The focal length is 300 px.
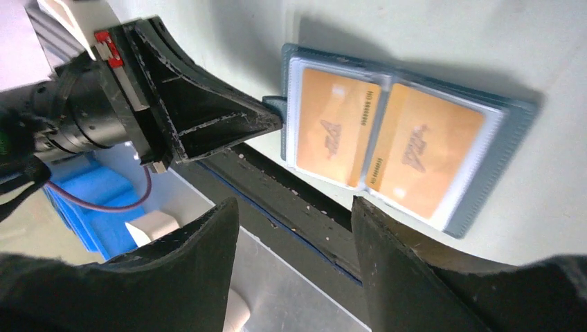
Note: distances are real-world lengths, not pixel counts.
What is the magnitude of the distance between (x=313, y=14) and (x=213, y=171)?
0.813ft

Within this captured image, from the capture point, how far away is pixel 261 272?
0.445 metres

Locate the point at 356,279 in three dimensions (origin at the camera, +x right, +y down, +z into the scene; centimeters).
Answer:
(6.4, 11.7, 31.0)

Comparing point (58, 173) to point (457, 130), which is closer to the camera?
point (457, 130)

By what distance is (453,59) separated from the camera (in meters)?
0.164

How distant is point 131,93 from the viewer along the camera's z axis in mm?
189

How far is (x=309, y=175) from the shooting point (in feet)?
0.836

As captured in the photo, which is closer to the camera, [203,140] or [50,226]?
[203,140]

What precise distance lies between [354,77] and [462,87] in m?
0.063

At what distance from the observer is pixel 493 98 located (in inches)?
6.32

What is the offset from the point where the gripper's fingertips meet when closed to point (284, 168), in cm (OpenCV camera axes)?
(-1.1, -1.6, 15.0)

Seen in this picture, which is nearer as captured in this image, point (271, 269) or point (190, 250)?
point (190, 250)

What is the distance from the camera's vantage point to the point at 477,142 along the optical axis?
17.1cm

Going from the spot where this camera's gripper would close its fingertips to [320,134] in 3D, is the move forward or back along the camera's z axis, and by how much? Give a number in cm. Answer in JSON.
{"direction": "forward", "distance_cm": 7.6}

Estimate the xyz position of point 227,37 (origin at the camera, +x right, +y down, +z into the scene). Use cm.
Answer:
(-6.1, -11.5, 26.2)

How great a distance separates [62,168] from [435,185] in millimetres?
783

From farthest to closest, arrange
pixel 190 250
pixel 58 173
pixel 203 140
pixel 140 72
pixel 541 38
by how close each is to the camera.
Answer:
pixel 58 173, pixel 203 140, pixel 140 72, pixel 541 38, pixel 190 250

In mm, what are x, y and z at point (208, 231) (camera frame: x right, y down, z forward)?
(-28, 21, 97)

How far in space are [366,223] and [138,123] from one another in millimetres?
163

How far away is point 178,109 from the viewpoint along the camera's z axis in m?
0.219

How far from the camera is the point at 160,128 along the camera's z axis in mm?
210

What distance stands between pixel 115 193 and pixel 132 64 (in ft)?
1.719

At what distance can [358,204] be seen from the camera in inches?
5.27

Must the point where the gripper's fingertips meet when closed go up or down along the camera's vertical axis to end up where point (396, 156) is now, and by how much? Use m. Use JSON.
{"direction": "up", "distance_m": 0.024}

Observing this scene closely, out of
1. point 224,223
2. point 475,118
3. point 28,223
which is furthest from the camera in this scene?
point 28,223

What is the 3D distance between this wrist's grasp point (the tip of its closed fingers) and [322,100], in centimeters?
9.0

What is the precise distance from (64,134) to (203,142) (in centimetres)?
9.2
